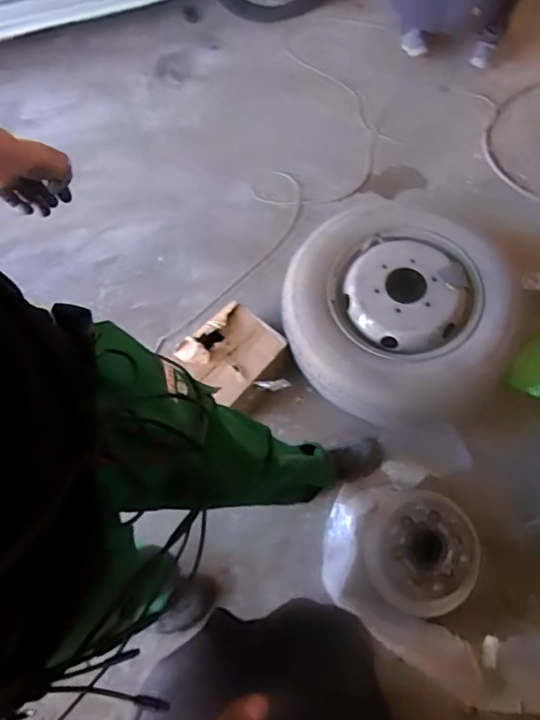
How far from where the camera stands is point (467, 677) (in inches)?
41.48

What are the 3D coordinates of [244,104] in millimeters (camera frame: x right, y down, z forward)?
(-88, -923, 1788)

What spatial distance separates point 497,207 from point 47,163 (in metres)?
1.350

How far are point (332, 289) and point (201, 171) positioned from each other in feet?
2.384

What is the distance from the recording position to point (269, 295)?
1.480 m

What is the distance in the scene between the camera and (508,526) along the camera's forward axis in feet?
3.809

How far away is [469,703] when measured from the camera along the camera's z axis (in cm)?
103.8

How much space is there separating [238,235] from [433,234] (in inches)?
23.90

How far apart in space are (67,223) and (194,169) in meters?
0.422

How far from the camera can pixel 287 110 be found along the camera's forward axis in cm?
175.2

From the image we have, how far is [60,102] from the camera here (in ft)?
6.415

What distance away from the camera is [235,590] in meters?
1.266

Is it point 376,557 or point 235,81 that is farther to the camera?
point 235,81

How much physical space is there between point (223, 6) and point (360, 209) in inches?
42.98

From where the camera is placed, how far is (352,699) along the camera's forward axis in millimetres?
828

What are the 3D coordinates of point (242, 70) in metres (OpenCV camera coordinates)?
(-0.098, -1.072, 1.826)

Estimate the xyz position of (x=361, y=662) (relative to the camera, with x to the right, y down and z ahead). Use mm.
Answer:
(157, 485, 883)

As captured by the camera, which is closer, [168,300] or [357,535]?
[357,535]

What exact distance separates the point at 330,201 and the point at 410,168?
1.031 ft

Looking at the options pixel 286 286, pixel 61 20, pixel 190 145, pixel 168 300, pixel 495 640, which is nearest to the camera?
pixel 495 640

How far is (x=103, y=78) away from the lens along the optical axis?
1.937m

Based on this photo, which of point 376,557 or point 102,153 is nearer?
point 376,557

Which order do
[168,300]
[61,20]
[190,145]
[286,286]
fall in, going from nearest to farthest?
[286,286] < [168,300] < [190,145] < [61,20]
